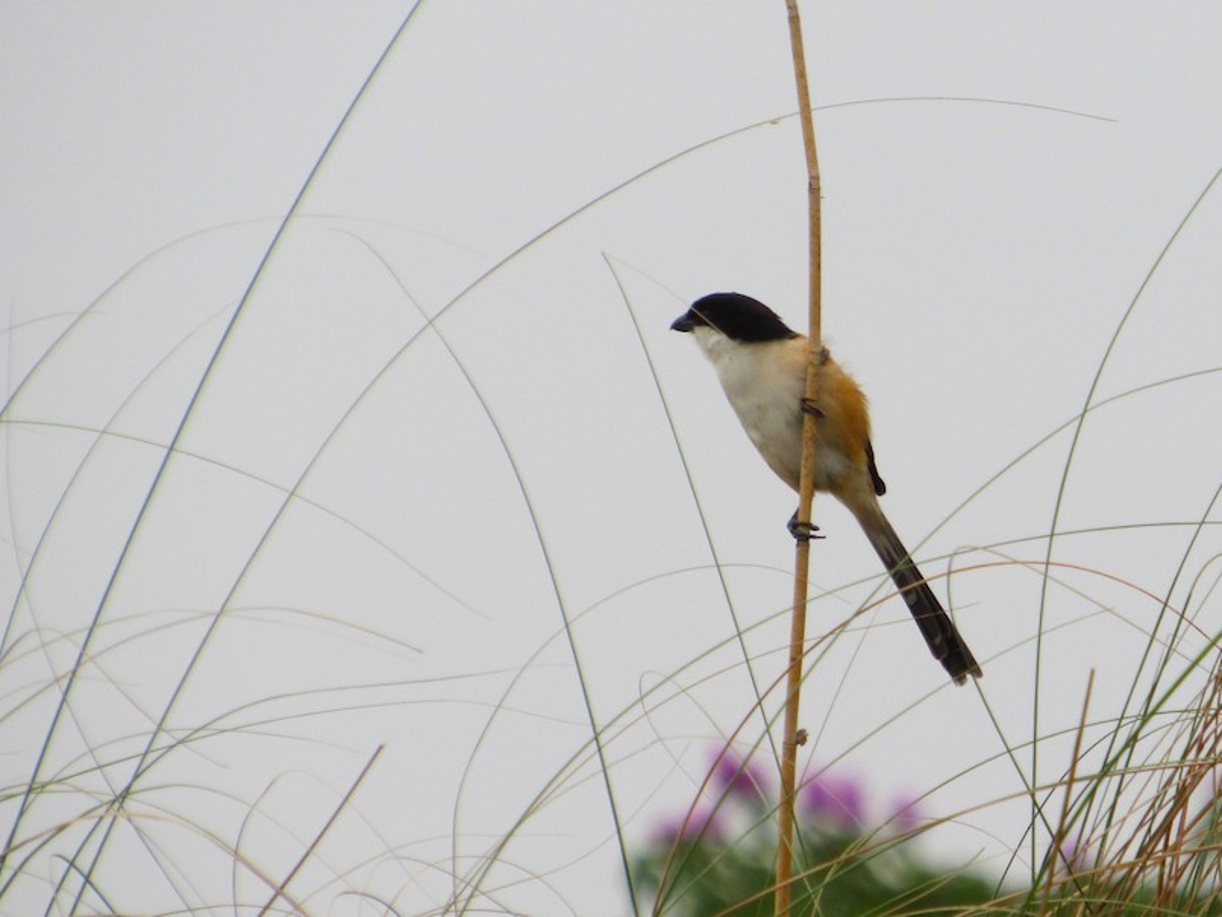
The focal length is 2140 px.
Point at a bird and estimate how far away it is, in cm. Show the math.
Location: (839, 443)
Endpoints: (711, 293), (978, 675)
Span in the image = √((978 − 711)² + (675 − 293)²) = 466 px
Real span ≈ 22.0 cm
Depth = focal length × real span / span in the image = 2140 × 22.0 / 466 = 101.0 cm
